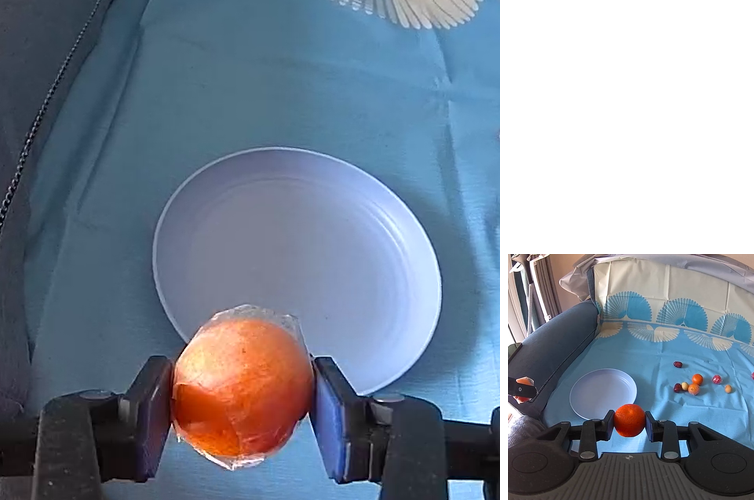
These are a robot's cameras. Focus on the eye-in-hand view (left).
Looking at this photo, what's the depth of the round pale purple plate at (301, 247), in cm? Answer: 40.9 cm.
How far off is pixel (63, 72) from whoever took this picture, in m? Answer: 0.429 m.
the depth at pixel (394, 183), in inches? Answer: 18.4 in.
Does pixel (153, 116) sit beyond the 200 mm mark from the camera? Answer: Yep.
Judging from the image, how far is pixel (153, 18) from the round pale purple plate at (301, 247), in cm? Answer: 28.0 cm.
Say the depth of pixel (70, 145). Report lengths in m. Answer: 0.431 m.
